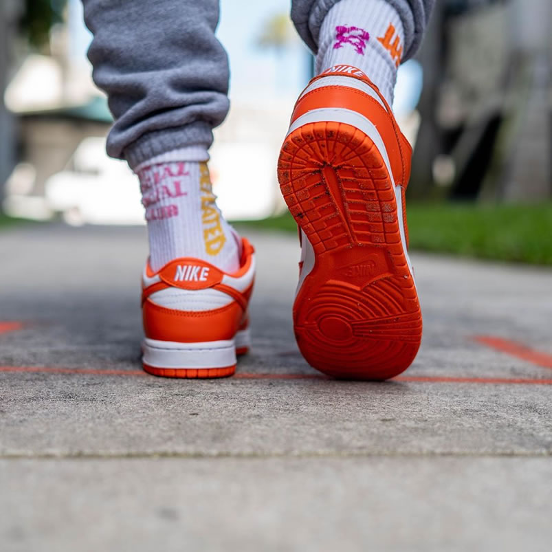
Say the depth of the ribbed sock @ (184, 215). Answer: 98.8 centimeters.
camera to the spot at pixel (367, 361) distance pls Answer: 91.8 centimeters.
Ranking the spot at pixel (156, 89) and the spot at pixel (99, 449) by distance from the camera, which comes out farther? Answer: The spot at pixel (156, 89).
What's the camera's distance to the orange and white sneaker @ (349, 230)? Answer: 88.5 centimeters.
what's the real distance the orange and white sneaker @ (349, 230) to the ribbed sock @ (184, 215) Answer: 17.5 centimeters.
